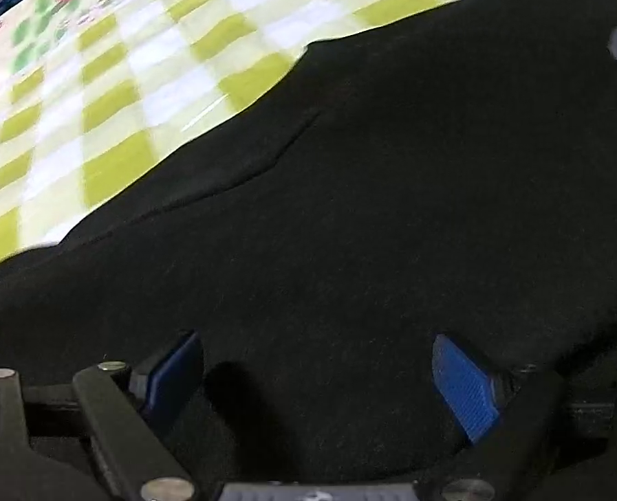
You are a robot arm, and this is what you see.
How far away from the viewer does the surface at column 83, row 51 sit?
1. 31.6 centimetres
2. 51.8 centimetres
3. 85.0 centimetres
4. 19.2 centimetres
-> 2
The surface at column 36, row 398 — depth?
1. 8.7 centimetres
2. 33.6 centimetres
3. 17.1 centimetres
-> 1
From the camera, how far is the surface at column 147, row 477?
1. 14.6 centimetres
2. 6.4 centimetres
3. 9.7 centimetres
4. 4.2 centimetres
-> 2
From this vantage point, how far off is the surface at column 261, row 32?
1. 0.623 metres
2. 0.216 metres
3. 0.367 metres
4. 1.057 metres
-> 3
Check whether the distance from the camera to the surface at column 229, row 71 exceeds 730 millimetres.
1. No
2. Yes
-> 1
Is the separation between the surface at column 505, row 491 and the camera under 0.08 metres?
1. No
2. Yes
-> 2
